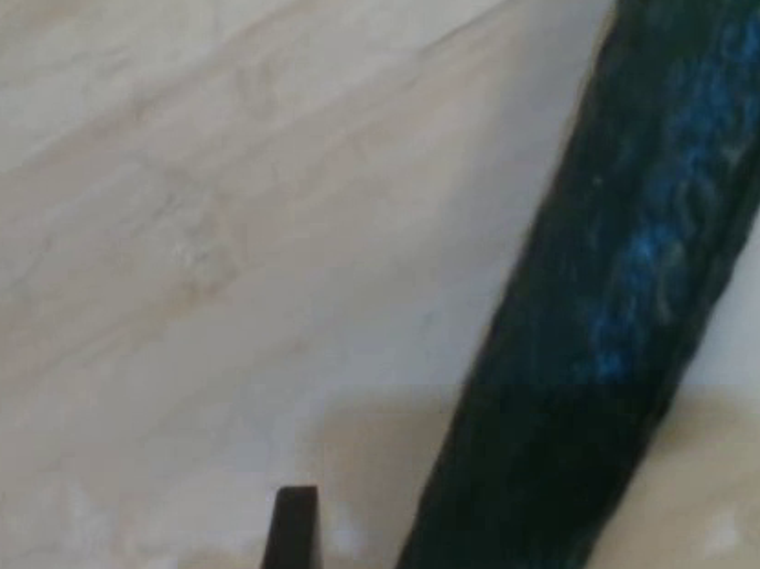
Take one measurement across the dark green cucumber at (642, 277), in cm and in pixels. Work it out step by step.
Actual size ≈ 3.7 cm
Edge pixels: (532, 234), (713, 305)
Size in the image = √((713 - 532)² + (305 - 234)²) = 194 px
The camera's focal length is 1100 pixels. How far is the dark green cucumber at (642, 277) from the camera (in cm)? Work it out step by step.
Distance from the camera = focal length × actual size / size in the image = 1100 × 3.7 / 194 = 21.0 cm
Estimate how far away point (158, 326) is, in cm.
26.1
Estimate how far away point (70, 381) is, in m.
0.26
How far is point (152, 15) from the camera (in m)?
0.26
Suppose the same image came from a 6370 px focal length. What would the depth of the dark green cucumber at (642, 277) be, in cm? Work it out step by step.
Distance from the camera = focal length × actual size / size in the image = 6370 × 3.7 / 194 = 121.5 cm
